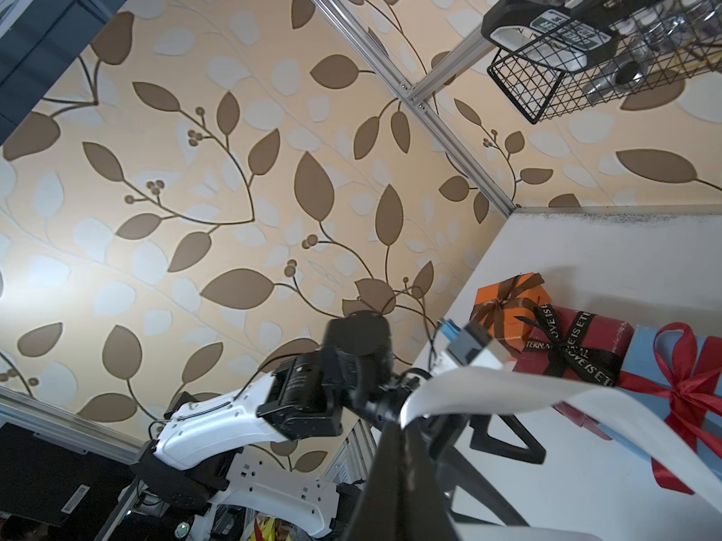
Of the two, the black ribbon located at <565, 349> and point <377, 42>, which is closest to the camera?
Options: the black ribbon located at <565, 349> | point <377, 42>
Answer: the black ribbon located at <565, 349>
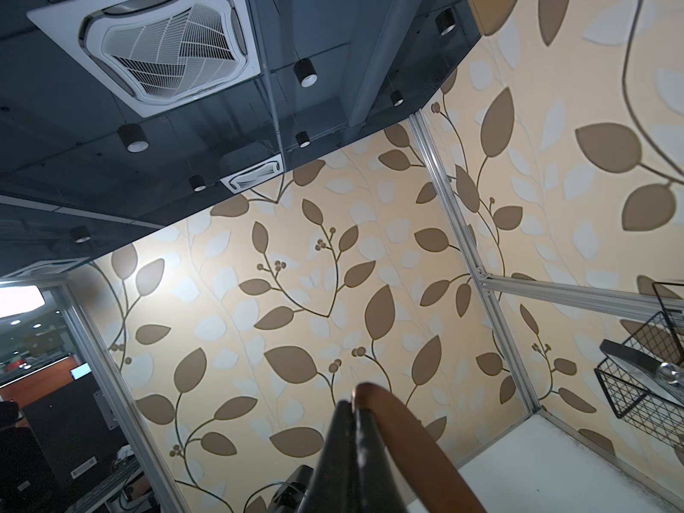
Of the two, point <414, 285> and point <521, 147>, which is closest to the camera?
Options: point <521, 147> | point <414, 285>
Answer: point <521, 147>
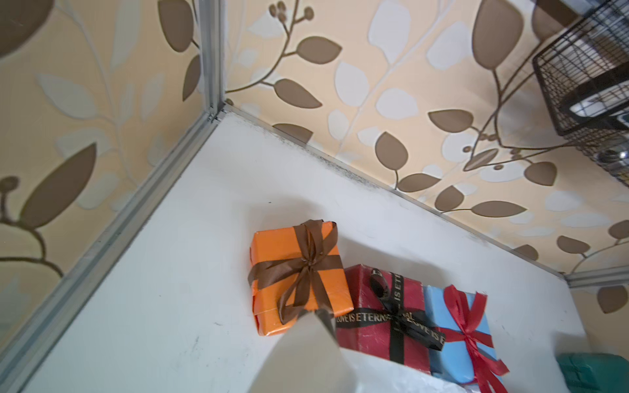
Of the two, the brown bow located at <307, 269> and point <478, 124>, which is closest to the camera?
Options: point <478, 124> | the brown bow located at <307, 269>
Answer: the brown bow located at <307, 269>
